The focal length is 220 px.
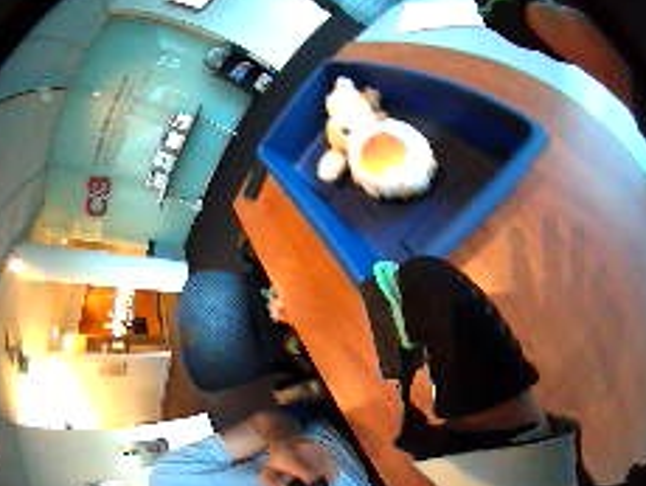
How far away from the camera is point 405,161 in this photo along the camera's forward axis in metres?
0.24

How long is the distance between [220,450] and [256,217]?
541mm

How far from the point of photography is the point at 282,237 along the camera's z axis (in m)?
0.44

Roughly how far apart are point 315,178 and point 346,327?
0.28 metres

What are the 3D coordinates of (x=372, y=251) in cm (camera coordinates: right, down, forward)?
(6.8, 1.0, 29.3)

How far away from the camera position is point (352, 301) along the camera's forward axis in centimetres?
30.1

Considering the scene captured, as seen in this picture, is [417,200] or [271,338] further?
[271,338]

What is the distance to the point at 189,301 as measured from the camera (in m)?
0.61

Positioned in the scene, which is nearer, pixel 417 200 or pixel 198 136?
pixel 417 200

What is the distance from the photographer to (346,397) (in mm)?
259

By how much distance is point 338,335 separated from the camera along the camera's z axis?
29.9 cm

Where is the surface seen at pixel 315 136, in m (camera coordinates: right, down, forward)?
(-0.013, -0.220, 0.427)

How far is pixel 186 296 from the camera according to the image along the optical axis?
620mm

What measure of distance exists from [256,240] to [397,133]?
373mm

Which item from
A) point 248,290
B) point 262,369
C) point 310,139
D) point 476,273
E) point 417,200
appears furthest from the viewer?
point 248,290

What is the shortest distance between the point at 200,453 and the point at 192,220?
10.643 feet

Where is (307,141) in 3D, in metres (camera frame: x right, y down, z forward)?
(-0.029, -0.208, 0.427)

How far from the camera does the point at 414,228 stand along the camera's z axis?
10.48 inches

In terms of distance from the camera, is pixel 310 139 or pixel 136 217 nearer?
pixel 310 139

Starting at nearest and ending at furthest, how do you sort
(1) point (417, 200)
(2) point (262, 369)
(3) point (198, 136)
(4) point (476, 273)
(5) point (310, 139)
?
(4) point (476, 273), (1) point (417, 200), (5) point (310, 139), (2) point (262, 369), (3) point (198, 136)

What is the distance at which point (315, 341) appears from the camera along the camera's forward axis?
0.32 meters

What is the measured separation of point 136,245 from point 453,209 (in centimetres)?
378.0

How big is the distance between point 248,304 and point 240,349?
165mm
